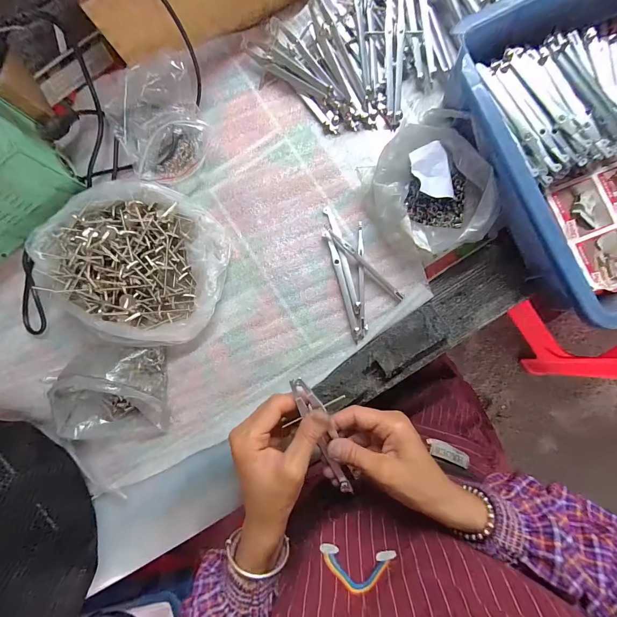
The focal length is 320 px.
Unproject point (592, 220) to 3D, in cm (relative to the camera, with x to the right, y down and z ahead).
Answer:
(29.6, -9.2, 33.5)

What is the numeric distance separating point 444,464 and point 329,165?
1.297 feet

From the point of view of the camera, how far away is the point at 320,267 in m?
0.36

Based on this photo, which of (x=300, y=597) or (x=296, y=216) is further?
(x=296, y=216)

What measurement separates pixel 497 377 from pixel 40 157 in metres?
1.09

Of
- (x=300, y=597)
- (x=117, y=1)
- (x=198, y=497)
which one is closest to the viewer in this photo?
(x=300, y=597)

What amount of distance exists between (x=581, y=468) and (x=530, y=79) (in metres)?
1.10

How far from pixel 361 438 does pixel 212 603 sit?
19.1cm

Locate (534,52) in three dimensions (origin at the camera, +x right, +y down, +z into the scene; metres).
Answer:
(0.217, -0.246, 0.308)

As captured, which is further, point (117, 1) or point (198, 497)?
point (198, 497)

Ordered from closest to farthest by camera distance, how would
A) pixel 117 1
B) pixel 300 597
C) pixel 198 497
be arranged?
pixel 300 597
pixel 117 1
pixel 198 497

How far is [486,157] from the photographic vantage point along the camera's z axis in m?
0.30

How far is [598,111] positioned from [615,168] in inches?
2.60

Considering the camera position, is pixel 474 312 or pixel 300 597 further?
pixel 474 312

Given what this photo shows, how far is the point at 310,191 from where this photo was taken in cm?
36.2

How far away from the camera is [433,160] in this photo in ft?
1.06

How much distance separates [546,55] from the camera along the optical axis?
0.31 metres

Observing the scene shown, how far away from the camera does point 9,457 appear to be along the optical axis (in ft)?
1.09

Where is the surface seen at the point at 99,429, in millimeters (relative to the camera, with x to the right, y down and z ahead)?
(-233, 135, 358)

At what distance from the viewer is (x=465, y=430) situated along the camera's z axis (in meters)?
0.46

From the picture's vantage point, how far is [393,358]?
33.6 cm

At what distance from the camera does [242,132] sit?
0.37m

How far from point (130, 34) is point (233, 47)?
10.6cm
